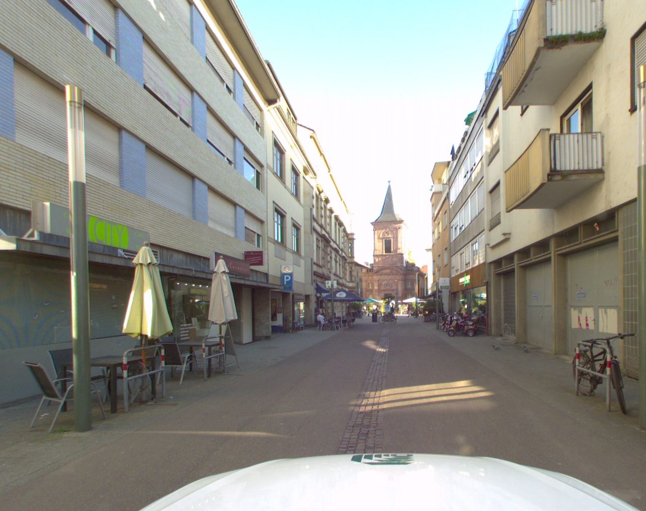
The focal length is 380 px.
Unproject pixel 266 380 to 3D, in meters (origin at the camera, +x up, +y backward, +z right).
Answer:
(-2.71, -8.30, -1.21)

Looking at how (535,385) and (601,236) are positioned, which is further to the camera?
(601,236)

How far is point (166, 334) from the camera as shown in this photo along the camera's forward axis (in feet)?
22.4

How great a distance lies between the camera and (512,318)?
16.1m

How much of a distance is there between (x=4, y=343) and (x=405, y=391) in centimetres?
665

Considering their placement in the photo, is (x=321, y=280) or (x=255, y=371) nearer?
(x=255, y=371)

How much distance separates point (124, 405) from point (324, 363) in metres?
5.40

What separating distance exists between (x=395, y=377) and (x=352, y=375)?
1.04 meters

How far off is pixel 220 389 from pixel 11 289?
3.69 m

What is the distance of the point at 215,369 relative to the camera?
9.30m

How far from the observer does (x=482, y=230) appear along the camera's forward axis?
19.7 meters

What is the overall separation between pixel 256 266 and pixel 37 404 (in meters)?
11.9

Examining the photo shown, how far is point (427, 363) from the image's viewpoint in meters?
9.99

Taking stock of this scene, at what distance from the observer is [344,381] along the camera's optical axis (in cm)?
786

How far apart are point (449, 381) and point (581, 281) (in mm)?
5711

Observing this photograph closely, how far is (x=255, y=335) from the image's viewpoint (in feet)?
64.4

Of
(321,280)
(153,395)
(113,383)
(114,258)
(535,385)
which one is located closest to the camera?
(113,383)

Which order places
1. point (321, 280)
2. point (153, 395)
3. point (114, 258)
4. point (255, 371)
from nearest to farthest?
point (153, 395) → point (114, 258) → point (255, 371) → point (321, 280)

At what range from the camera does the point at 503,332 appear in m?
17.3

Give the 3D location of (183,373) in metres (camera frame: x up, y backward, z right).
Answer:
(-2.86, -9.50, -3.33)

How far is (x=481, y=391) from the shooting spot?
6.18 metres

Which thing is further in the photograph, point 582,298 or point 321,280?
point 321,280

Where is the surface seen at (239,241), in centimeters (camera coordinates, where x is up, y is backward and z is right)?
(49, -1657, -332)
